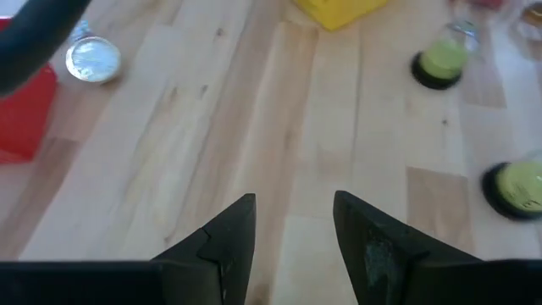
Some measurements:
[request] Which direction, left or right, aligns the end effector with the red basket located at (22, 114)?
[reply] Left.
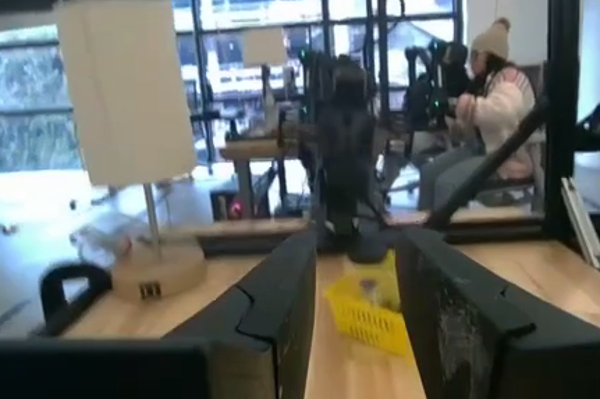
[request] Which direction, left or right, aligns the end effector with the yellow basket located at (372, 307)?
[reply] Right.
